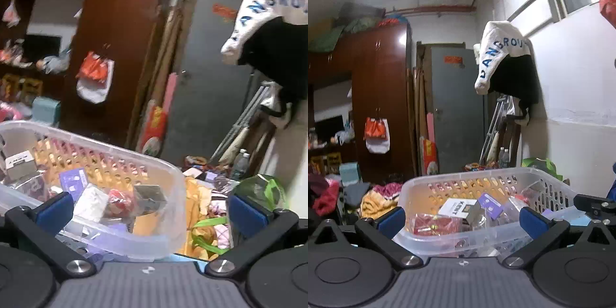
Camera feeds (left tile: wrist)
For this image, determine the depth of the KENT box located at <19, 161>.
24.8 cm
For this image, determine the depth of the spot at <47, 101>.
227.6 cm
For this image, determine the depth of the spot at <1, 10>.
216.4 cm
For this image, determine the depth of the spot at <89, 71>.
214.6 cm
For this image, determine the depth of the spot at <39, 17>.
257.8 cm
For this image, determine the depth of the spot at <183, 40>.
231.8 cm
